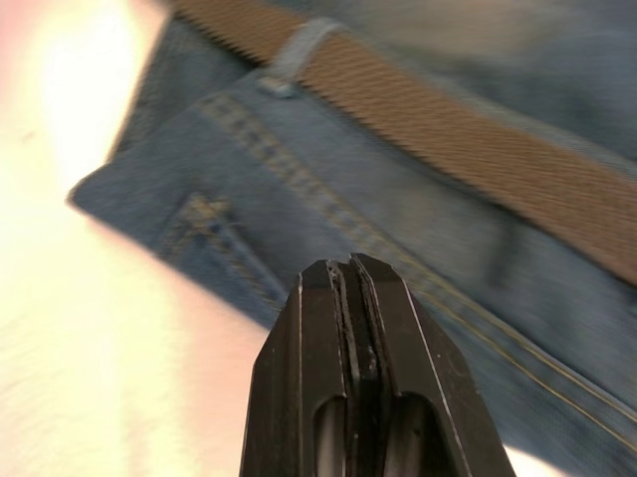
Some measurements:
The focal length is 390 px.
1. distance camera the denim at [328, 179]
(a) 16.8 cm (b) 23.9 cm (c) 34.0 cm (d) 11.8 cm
(a) 16.8 cm
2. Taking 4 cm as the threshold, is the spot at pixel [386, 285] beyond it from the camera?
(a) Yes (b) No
(a) Yes
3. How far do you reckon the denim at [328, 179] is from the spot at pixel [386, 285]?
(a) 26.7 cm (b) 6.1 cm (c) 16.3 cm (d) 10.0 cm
(d) 10.0 cm
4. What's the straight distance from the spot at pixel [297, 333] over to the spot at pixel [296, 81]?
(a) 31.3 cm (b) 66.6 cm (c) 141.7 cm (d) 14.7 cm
(d) 14.7 cm
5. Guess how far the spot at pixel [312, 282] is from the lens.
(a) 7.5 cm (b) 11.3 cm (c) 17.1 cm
(a) 7.5 cm
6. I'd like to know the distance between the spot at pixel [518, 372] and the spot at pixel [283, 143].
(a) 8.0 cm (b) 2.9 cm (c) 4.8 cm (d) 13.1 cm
(d) 13.1 cm
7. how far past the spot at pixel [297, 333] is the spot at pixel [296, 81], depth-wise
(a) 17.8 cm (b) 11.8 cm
(b) 11.8 cm
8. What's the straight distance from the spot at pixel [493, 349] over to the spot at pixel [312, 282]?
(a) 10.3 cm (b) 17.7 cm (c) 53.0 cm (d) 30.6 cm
(a) 10.3 cm
